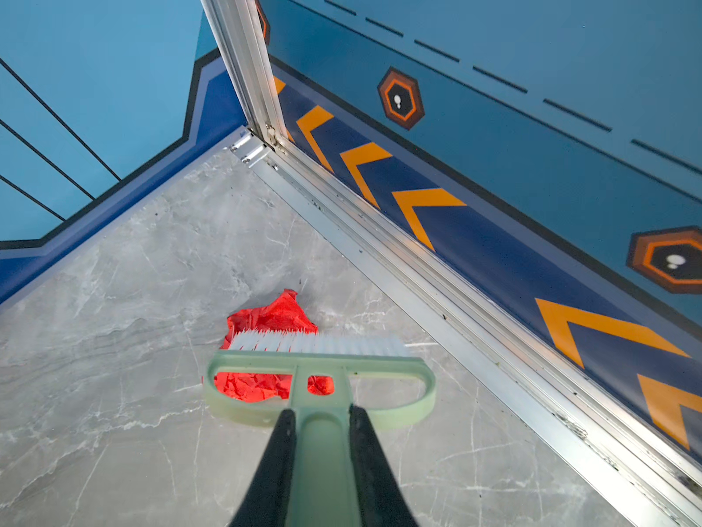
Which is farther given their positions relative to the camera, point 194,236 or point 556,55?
point 194,236

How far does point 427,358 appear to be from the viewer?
0.261 metres

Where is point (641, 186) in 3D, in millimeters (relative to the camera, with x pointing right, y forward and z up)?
(150, 169, 38)

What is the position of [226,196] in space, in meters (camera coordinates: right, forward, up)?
(-0.149, 0.334, 0.075)

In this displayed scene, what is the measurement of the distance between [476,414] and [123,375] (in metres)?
0.306

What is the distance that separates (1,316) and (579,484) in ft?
1.759

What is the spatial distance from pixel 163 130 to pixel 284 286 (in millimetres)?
242

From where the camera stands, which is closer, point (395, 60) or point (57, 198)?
point (395, 60)

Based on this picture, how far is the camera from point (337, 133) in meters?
0.337

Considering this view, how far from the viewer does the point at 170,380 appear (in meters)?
0.254

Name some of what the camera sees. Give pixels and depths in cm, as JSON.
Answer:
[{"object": "pale green brush", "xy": [317, 365], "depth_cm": 11.9}, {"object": "red scrap", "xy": [276, 314], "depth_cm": 25.9}]

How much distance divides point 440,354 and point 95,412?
30.4 cm

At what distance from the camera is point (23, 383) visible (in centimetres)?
25.2

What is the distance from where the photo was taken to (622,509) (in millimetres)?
223

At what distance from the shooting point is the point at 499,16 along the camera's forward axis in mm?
161

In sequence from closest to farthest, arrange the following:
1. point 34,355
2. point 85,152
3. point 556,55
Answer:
point 556,55, point 34,355, point 85,152

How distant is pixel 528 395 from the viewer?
0.846 ft

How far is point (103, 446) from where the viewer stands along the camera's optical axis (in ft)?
0.762
